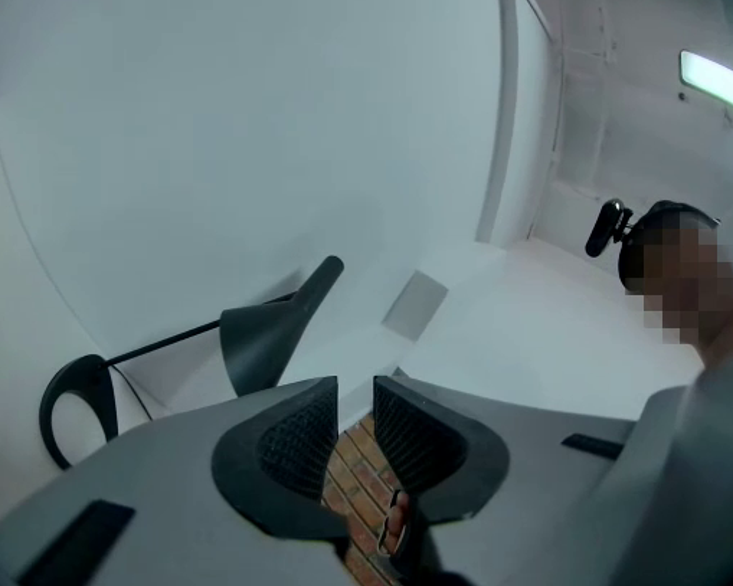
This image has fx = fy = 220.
- the surface at 500,339 → the surface at 329,74 length: 92 cm
- the surface at 412,123 → the surface at 431,254 length: 44 cm
- the surface at 186,123 → the surface at 290,200 length: 21 cm
- the surface at 206,326 depth from viewpoint: 28 cm
- farther one between the surface at 290,200 and the surface at 500,339: The surface at 500,339
- farther target (the surface at 412,123, the surface at 431,254): The surface at 431,254
